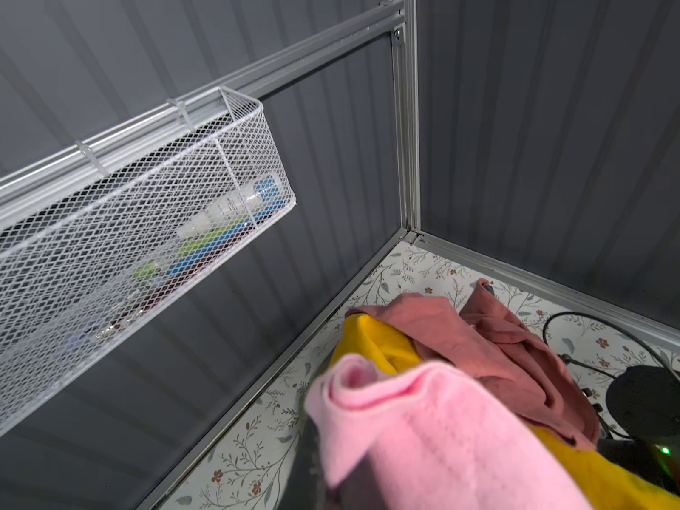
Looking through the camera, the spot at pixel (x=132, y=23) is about 26.8 centimeters away.
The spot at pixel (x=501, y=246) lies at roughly 68.2 centimeters from the camera.
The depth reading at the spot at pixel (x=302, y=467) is 6.7 centimeters.
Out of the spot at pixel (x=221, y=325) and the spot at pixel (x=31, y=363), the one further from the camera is the spot at pixel (x=221, y=325).
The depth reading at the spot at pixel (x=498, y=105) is 50.8 centimeters.
